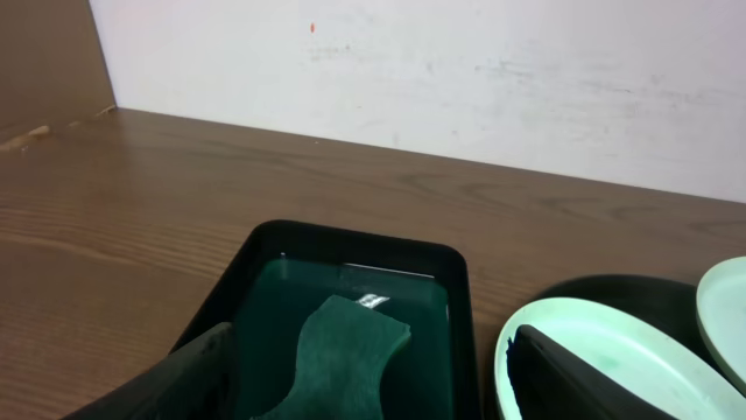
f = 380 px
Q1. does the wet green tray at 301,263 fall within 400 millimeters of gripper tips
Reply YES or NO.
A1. YES.

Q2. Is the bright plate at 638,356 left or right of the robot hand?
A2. Right.

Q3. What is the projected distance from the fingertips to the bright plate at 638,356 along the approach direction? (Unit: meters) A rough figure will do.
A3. 0.14 meters.

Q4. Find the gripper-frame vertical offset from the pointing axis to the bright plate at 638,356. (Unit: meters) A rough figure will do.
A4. 0.15 meters down.

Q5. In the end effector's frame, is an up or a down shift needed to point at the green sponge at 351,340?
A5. Down.

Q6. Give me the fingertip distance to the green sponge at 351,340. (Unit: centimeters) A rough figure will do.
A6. 17 centimeters.

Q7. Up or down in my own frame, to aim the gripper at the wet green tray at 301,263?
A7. Down.

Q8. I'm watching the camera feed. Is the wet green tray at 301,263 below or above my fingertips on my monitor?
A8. Above.

